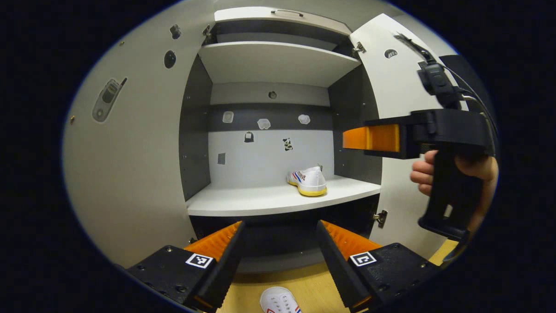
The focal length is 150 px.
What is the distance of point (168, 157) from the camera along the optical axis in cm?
18.8

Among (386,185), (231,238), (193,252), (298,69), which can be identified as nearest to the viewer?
(193,252)

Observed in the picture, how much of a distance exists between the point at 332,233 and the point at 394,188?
0.987ft

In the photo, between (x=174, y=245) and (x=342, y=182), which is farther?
(x=342, y=182)

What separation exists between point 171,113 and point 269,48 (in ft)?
1.090

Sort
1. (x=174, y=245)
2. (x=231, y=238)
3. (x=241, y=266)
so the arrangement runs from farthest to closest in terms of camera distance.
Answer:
1. (x=241, y=266)
2. (x=174, y=245)
3. (x=231, y=238)

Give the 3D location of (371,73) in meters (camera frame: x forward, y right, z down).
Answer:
(0.311, 0.280, -0.285)

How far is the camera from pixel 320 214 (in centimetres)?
52.9

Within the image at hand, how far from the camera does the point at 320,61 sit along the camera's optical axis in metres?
0.380

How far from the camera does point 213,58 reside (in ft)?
1.046

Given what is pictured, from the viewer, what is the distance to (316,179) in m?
0.332

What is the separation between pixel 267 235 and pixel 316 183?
0.252 m

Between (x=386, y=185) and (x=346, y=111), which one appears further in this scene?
(x=346, y=111)

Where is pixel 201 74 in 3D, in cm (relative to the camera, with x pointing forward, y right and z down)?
(33.8, -23.3, -28.4)

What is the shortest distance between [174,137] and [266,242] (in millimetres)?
384

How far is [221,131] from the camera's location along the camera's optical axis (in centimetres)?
49.9

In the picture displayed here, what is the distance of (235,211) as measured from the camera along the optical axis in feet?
0.813

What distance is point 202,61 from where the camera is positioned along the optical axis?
12.47 inches

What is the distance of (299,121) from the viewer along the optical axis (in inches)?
21.89

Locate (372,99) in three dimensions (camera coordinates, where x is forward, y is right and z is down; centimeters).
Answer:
(34.2, 28.0, -19.2)

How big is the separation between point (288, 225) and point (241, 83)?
0.629 m

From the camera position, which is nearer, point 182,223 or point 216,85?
point 182,223

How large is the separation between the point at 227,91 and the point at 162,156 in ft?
1.410
